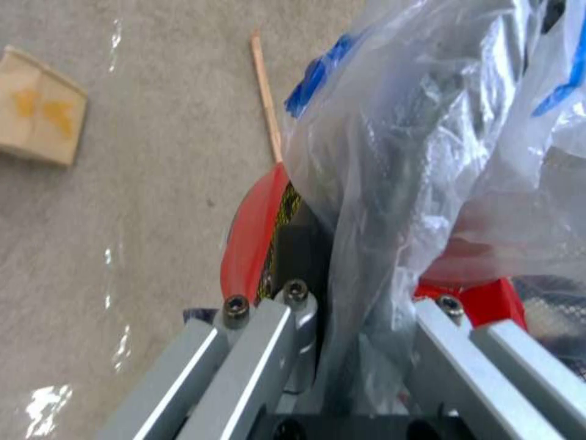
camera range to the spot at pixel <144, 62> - 45.2 centimeters
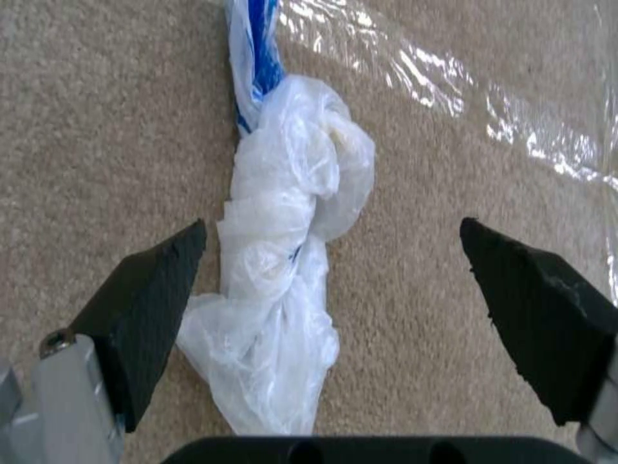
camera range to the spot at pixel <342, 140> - 15.0 centimeters
